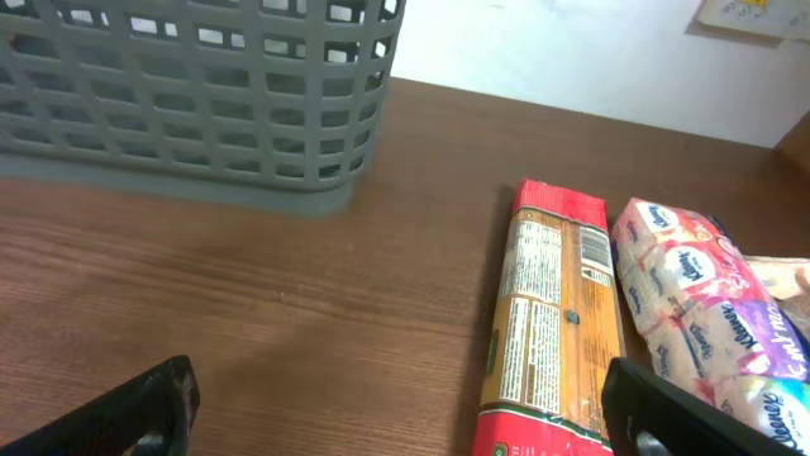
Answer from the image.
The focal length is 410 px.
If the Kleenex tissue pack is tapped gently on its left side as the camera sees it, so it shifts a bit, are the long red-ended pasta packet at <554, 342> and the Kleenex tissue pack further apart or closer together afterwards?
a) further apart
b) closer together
a)

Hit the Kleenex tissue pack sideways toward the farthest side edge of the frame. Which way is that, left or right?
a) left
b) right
a)

